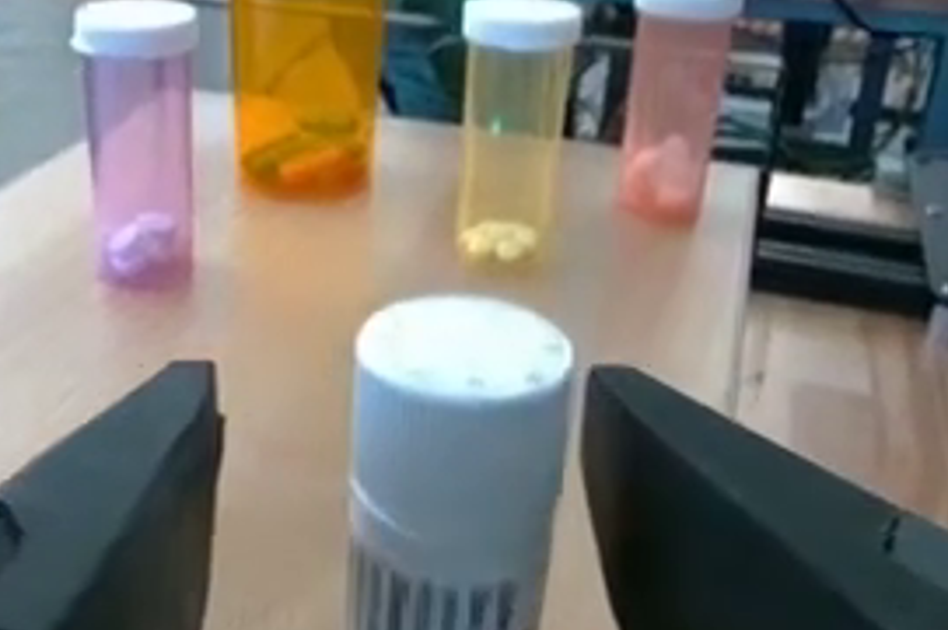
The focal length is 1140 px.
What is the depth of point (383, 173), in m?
0.33
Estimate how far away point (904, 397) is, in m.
0.51
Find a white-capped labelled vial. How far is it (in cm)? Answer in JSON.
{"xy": [463, 393], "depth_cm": 8.5}
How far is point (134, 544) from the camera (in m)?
0.07
